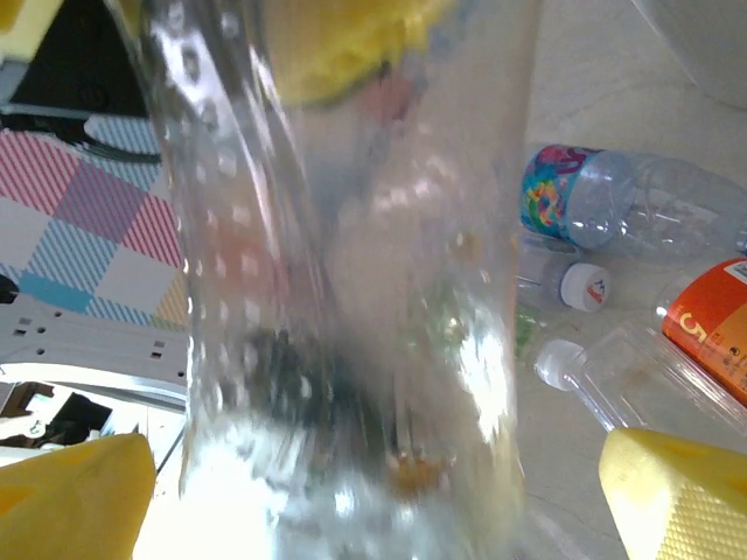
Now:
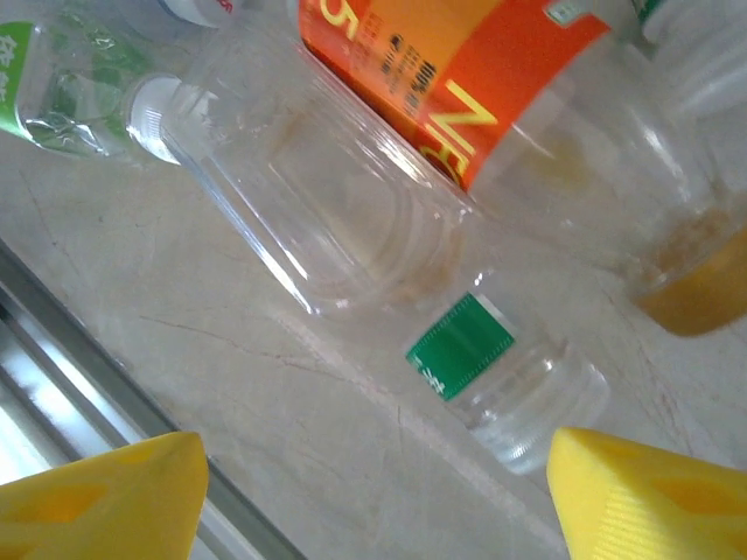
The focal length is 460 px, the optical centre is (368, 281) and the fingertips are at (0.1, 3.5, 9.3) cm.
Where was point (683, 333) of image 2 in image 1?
out of view
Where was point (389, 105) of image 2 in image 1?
[728, 381]
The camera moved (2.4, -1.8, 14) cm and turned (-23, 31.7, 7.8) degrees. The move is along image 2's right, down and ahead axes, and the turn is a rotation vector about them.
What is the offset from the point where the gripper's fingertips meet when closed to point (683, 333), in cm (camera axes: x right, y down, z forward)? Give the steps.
Match in image 1: out of view, so can't triangulate
Depth ≈ 11.9 cm
Right of the camera ≈ 8.3 cm
Down from the camera ≈ 1.3 cm
From the fingertips = (right, down, depth) - fingertips = (8.3, 1.3, 11.9) - (0.1, 3.5, 9.3) = (8.2, -2.2, 2.6) cm
Between the fingers? no
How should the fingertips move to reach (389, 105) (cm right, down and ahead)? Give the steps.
Match in image 1: (728, 381)
Lens distortion: small
Without the rotation = (728, 381) rotated by (23, -31.7, -7.8) degrees = (416, 164)
Parallax in y = 164 - 105 = 59 px
Pixels from centre = 164 - 281 = -117 px
Depth = (focal length × move down - pixels from centre × move ahead) / parallax = (460 × (-1.8) - (-117) × 14) / 59 = (-828 - (-1638)) / 59 = 810 / 59 = 13.7 cm
Right of the camera = (x - centre x) × depth / focal length = (389 - 368) × 13.7 / 460 = 0.6 cm
Down from the camera = (y - centre y) × depth / focal length = (105 - 281) × 13.7 / 460 = -5.2 cm
From the fingertips = (right, down, depth) - fingertips = (0.6, -5.2, 13.7) - (0.1, 3.5, 9.3) = (0.5, -8.7, 4.4) cm
Between the fingers? no
